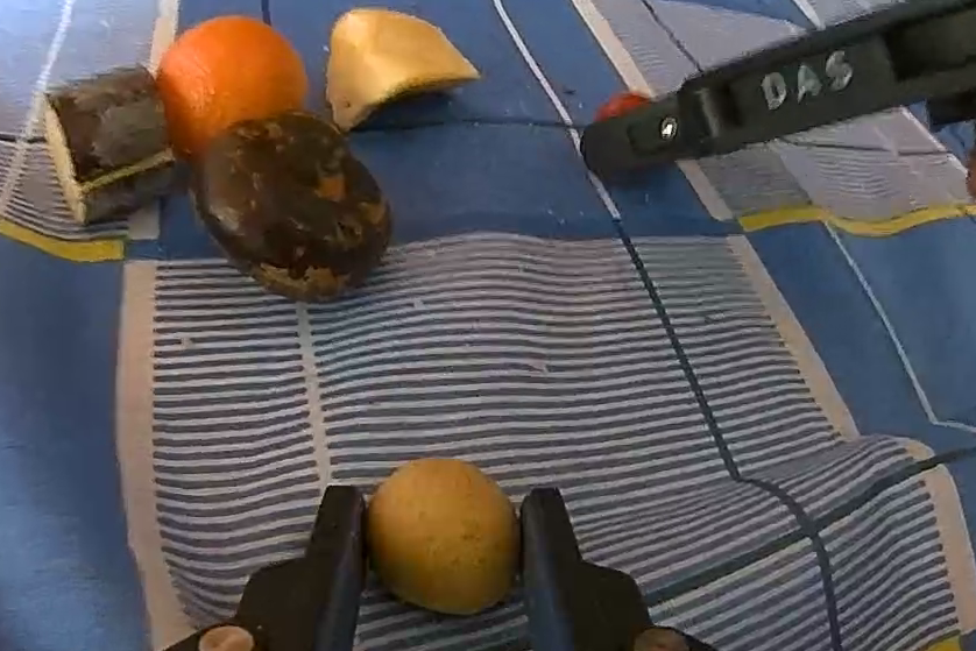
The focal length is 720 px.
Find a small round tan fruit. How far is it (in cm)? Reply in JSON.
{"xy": [440, 549], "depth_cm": 11.3}
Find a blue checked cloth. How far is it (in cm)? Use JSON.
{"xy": [560, 325], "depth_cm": 17.6}
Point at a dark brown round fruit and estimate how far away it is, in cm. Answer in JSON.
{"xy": [289, 205], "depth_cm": 14.7}
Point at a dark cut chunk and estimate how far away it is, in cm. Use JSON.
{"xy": [108, 144], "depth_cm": 14.9}
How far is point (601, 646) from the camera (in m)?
0.08
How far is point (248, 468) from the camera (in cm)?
13.6
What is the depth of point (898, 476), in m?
0.14
